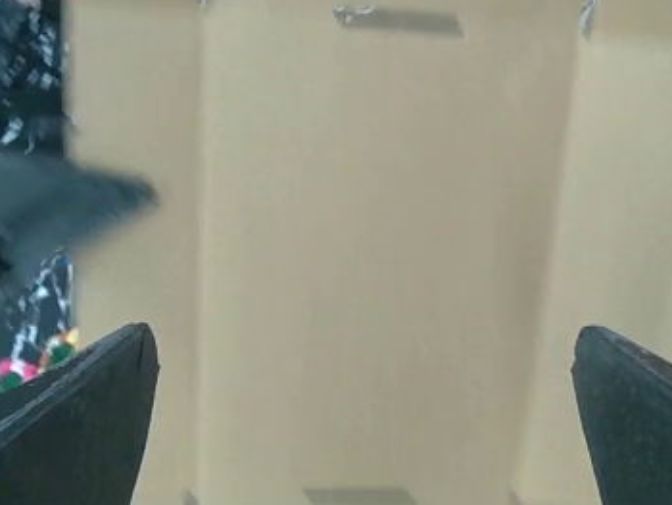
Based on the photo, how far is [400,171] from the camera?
1.205 ft

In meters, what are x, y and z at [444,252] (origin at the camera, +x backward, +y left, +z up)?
(-0.381, -0.055, 0.000)

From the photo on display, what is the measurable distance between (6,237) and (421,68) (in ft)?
0.66

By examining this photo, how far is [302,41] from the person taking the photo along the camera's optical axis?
1.138ft

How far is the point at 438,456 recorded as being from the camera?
40.9cm

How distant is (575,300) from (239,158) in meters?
0.19

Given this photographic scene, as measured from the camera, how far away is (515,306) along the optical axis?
0.39 meters

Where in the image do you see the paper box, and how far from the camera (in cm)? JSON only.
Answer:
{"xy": [383, 158], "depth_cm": 36.5}

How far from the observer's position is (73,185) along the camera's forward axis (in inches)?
13.31

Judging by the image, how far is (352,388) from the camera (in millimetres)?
396

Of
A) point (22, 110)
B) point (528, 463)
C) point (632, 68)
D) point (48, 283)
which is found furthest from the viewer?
point (22, 110)

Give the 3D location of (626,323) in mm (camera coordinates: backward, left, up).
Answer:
(-385, -151, -37)

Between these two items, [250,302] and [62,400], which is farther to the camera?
[250,302]

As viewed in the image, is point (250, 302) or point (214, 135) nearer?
point (214, 135)

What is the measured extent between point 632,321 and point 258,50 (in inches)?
9.15

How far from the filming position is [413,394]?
39.9 cm

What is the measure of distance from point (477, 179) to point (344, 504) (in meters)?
0.19

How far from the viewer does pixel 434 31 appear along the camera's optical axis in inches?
13.76
